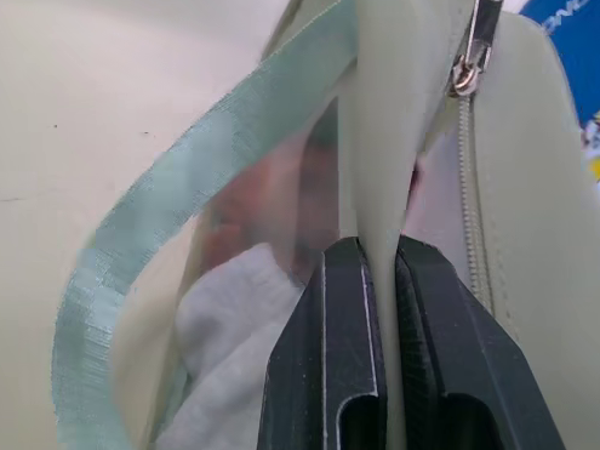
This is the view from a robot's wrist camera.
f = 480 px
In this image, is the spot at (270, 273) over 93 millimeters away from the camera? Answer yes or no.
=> Yes
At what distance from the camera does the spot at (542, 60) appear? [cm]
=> About 11.1 centimeters
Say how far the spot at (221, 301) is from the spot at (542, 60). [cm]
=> About 11.5 centimeters
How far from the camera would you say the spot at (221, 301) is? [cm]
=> About 15.8 centimeters
